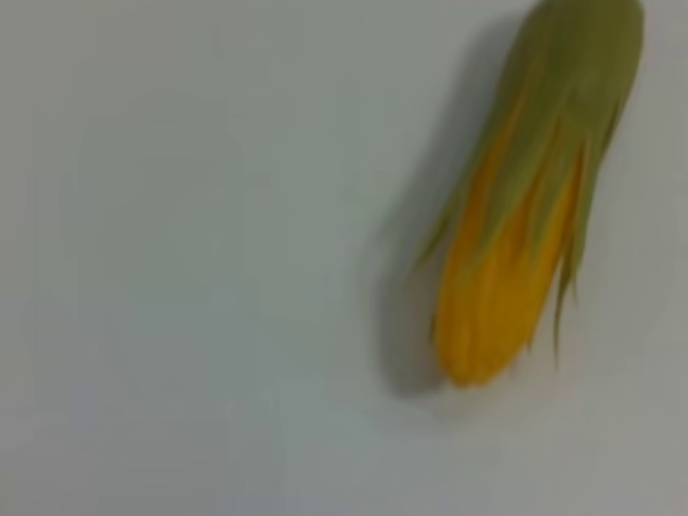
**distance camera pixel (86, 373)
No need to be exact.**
Roughly 407 mm.

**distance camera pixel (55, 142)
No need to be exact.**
Roughly 449 mm.

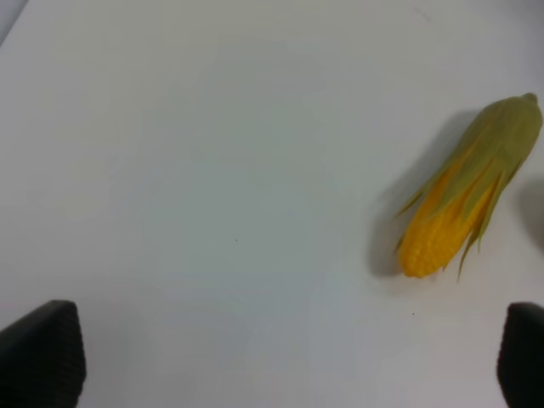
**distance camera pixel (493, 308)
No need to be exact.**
Roughly 392 mm.

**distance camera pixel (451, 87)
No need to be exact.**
Roughly 481 mm.

